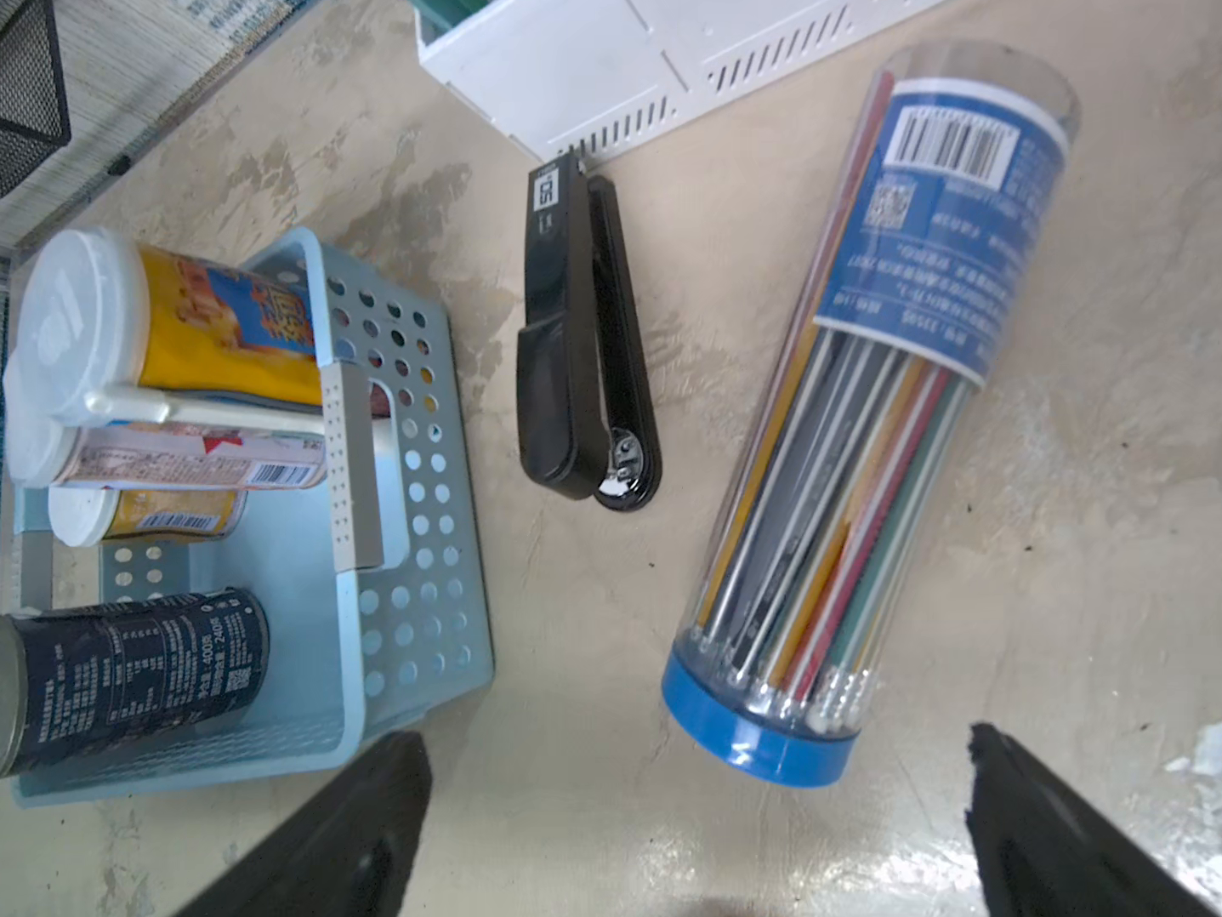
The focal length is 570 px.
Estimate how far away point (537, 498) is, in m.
0.292
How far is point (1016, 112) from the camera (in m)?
0.158
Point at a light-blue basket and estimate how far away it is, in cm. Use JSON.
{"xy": [377, 635], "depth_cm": 22.5}
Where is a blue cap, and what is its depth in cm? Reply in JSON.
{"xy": [792, 760], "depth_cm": 16.8}
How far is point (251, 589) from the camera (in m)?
0.379
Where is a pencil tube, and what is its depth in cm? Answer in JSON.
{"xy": [968, 125], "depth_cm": 15.9}
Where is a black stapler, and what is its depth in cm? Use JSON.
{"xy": [588, 430], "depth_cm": 22.1}
